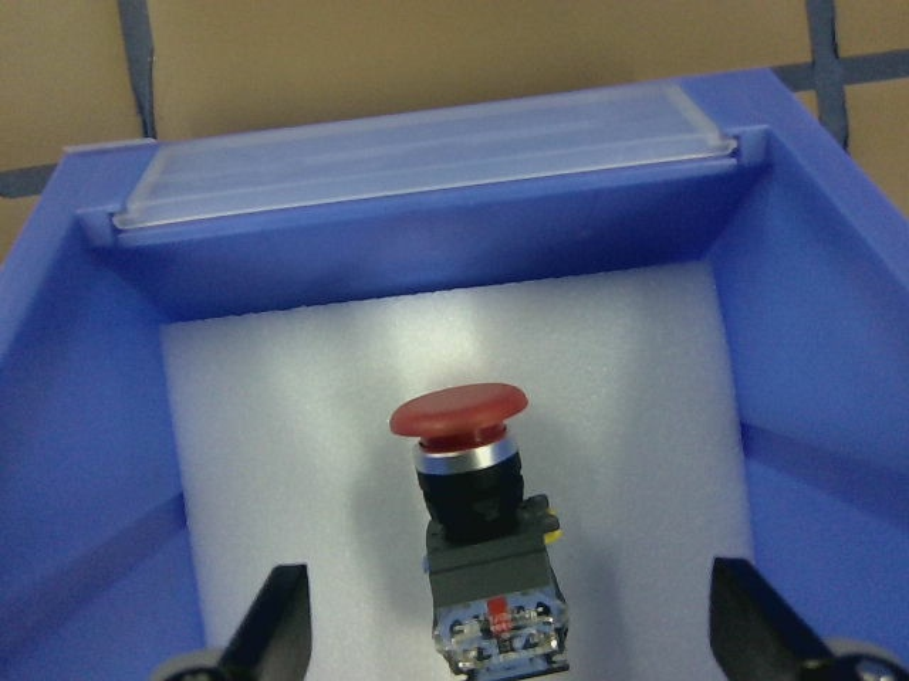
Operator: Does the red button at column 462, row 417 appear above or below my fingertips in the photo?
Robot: above
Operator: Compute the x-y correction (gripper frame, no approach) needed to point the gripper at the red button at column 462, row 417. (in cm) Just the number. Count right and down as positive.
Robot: (-1.1, -3.5)
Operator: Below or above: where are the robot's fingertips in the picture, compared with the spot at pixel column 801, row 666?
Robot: above
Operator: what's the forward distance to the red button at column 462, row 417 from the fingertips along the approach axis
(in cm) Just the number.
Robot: 1.8
